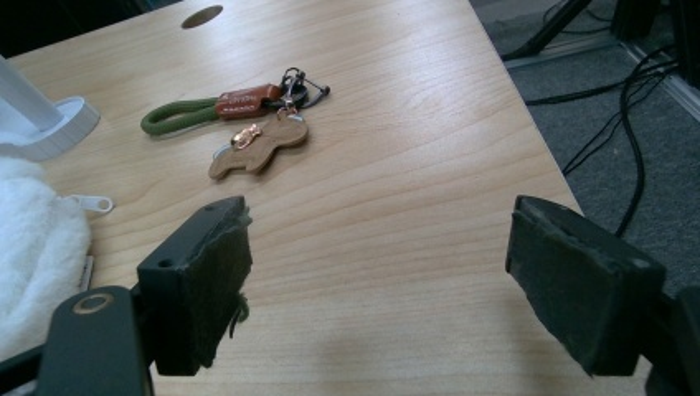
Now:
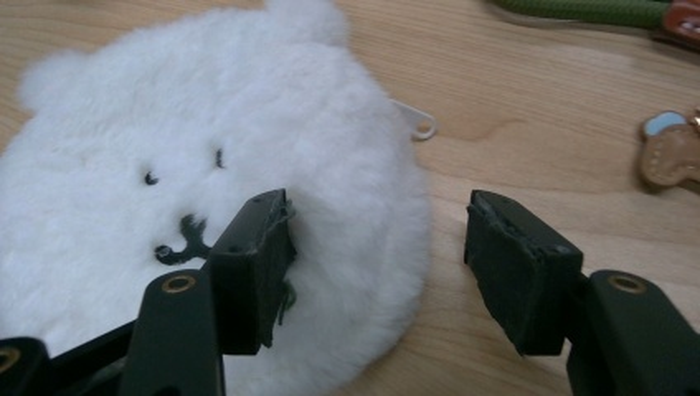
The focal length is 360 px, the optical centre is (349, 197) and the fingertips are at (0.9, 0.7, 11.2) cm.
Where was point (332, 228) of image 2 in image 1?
out of view
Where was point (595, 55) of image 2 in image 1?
[202, 137]
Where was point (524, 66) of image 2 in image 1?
[166, 156]
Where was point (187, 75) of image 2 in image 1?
out of view
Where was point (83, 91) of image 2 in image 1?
out of view
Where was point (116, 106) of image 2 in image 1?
out of view
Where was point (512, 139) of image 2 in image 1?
[156, 190]
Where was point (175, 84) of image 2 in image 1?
out of view
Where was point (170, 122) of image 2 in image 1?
out of view
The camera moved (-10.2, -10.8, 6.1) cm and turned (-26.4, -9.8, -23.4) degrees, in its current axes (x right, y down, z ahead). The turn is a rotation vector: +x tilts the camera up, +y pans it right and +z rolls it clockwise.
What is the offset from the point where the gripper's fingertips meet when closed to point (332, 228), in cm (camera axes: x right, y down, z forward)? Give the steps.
In image 1: out of view, so can't triangulate
Depth by eye ≈ 9.3 cm
Right of the camera = (x - centre x) · depth / focal length = (332 - 349) · 9.3 / 360 = -0.4 cm
Down from the camera = (y - centre y) · depth / focal length = (228 - 197) · 9.3 / 360 = 0.8 cm
From the fingertips = (right, down, depth) - fingertips = (-0.4, 0.8, 9.3) - (0.9, 0.7, 11.2) = (-1.3, 0.1, -1.9) cm
Between the fingers? yes
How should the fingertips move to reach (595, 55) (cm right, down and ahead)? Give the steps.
In image 1: (202, 137)
Lens distortion: small
With the camera's turn undone = (202, 137) rotated by (26.4, 9.8, 23.4) degrees = (322, -107)
Parallax in x = 322 - 595 = -273 px
Pixels from centre = 322 - 349 = -27 px
Depth = (focal length · move right - pixels from centre · move ahead) / parallax = (360 · (-10.2) - (-27) · 6.1) / (-273) = (-3672 - (-164.7)) / (-273) = -3507.3 / (-273) = 12.8 cm
Right of the camera = (x - centre x) · depth / focal length = (595 - 349) · 12.8 / 360 = 8.7 cm
Down from the camera = (y - centre y) · depth / focal length = (55 - 197) · 12.8 / 360 = -5.0 cm
From the fingertips = (right, down, depth) - fingertips = (8.7, -5.0, 12.8) - (0.9, 0.7, 11.2) = (7.8, -5.7, 1.6) cm
Between the fingers? no
